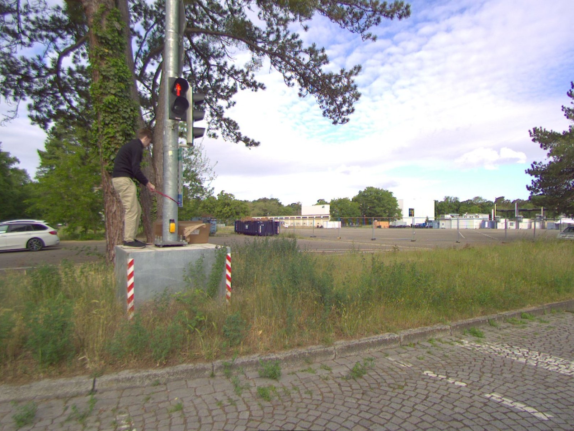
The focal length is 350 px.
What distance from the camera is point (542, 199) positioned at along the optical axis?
103 feet

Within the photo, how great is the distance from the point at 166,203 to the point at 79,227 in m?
27.7

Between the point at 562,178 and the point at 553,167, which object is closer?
the point at 553,167

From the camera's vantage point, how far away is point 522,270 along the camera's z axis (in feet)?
26.7

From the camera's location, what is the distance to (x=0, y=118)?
37.5ft

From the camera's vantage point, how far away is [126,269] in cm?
445

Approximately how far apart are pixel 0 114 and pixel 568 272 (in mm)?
16855

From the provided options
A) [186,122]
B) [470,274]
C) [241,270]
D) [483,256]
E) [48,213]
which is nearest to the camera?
[186,122]

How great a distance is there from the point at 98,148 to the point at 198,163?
83.6 feet

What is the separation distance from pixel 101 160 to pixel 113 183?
10.4 ft

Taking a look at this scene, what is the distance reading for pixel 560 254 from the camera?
9.94m

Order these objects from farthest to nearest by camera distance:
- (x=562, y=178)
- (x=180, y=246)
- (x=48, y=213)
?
(x=562, y=178), (x=48, y=213), (x=180, y=246)

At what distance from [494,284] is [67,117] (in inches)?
566

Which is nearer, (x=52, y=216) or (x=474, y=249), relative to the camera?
(x=474, y=249)

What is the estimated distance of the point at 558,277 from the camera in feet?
27.2

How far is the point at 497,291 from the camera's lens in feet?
22.7

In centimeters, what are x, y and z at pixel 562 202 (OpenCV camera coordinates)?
(2498, -110, 3170)

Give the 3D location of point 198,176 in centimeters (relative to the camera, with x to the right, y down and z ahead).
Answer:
(-757, -316, 3030)

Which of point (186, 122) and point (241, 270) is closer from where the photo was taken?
point (186, 122)

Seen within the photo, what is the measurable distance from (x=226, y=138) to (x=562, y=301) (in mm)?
12077

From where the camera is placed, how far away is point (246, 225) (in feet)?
129

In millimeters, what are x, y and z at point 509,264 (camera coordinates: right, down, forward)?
(6151, 1295, 9669)

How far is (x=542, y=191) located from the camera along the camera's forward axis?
31638 mm
